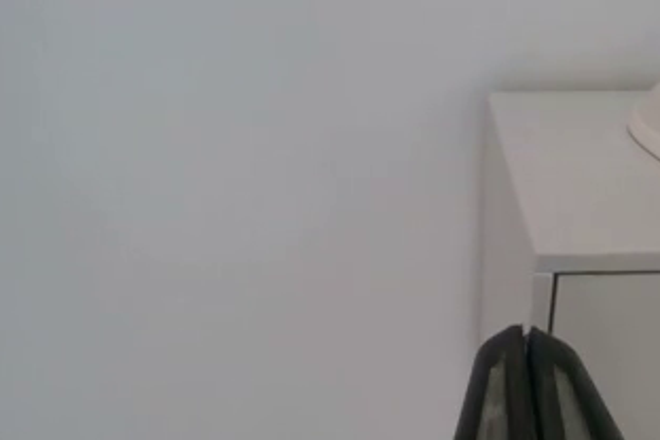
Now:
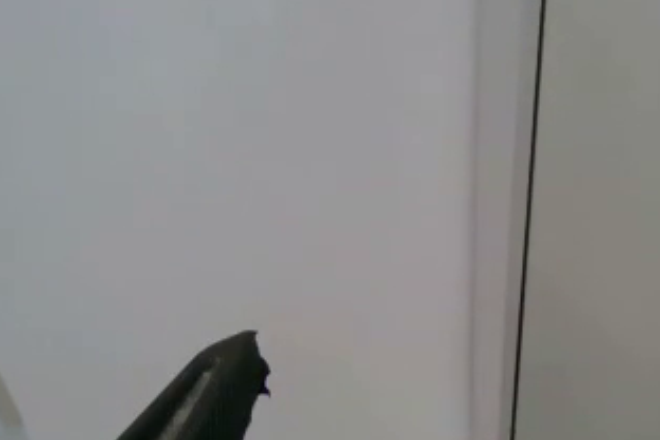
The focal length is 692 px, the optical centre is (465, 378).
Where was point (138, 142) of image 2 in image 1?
[145, 308]
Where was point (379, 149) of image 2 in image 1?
[384, 310]
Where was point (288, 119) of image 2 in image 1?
[294, 285]
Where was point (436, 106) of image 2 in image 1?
[441, 272]
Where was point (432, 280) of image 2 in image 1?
[436, 421]
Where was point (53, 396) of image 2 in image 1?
out of view
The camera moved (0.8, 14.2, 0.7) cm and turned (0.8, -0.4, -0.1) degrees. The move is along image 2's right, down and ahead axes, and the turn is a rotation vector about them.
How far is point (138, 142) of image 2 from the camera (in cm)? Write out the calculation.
Same point in image 1: (145, 308)
Lens distortion: small
Corrected for the turn = (145, 308) rotated by (-0.8, 0.4, 0.1) degrees = (151, 317)
Shift in y = 317 − 142 = 175 px
Pixels from centre = 317 − 378 = -61 px
Depth = (focal length × move down − pixels from centre × move ahead) ÷ shift = (692 × 14.2 − (-61) × 0.7) ÷ 175 = (9826.4 − (-42.7)) ÷ 175 = 9869.1 ÷ 175 = 56.4 cm
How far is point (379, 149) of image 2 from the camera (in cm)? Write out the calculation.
Same point in image 1: (384, 310)
Lens distortion: small
Corrected for the turn = (384, 310) rotated by (-0.8, 0.4, 0.1) degrees = (389, 320)
Shift in y = 320 − 149 = 171 px
Pixels from centre = 320 − 378 = -58 px
Depth = (focal length × move down − pixels from centre × move ahead) ÷ shift = (692 × 14.2 − (-58) × 0.7) ÷ 171 = (9826.4 − (-40.6)) ÷ 171 = 9867 ÷ 171 = 57.7 cm
